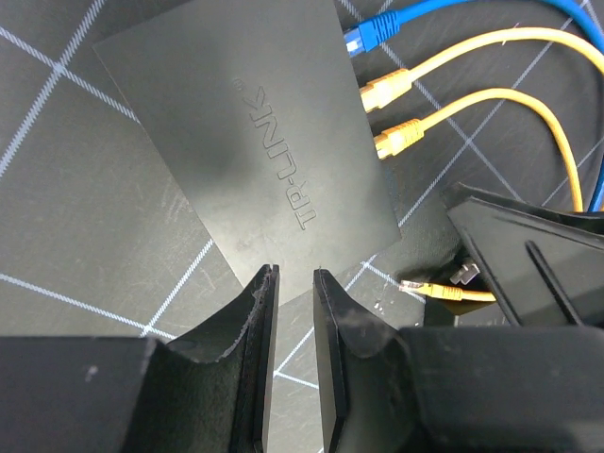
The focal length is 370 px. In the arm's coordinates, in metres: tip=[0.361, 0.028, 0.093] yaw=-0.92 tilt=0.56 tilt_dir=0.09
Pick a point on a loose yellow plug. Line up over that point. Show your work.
Loose yellow plug: at (434, 288)
Where the gripper would land: (262, 224)
Gap right in the picture ≈ 0.126 m
Gap up in the picture ≈ -0.069 m
Picture right, in the arm's axes = (cos(yaw), sin(yaw)) = (cos(-0.92), sin(-0.92)) = (0.606, -0.796)
Picture up, in the arm's axes = (-sin(yaw), cos(yaw)) = (0.796, 0.606)
Move = gap right * picture right + gap up * picture up = 0.126 * (0.606, -0.796) + (-0.069) * (0.796, 0.606) = (0.021, -0.142) m
New position = tip + move = (0.361, 0.028) + (0.021, -0.142) = (0.382, -0.114) m
Length of the move = sqrt(0.021^2 + (-0.142)^2) = 0.144 m
Lined up before moving (within 0.02 m)? 0.144 >= 0.02, so no
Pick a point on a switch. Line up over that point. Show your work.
Switch: at (255, 142)
Where the gripper would land: (262, 224)
Gap right in the picture ≈ -0.002 m
Gap up in the picture ≈ 0.043 m
Picture right, in the arm's axes = (cos(yaw), sin(yaw)) = (cos(-0.92), sin(-0.92)) = (0.606, -0.796)
Picture up, in the arm's axes = (-sin(yaw), cos(yaw)) = (0.796, 0.606)
Move = gap right * picture right + gap up * picture up = -0.002 * (0.606, -0.796) + 0.043 * (0.796, 0.606) = (0.033, 0.028) m
New position = tip + move = (0.361, 0.028) + (0.033, 0.028) = (0.394, 0.056) m
Length of the move = sqrt(0.033^2 + 0.028^2) = 0.043 m
Lined up before moving (within 0.02 m)? 0.043 >= 0.02, so no
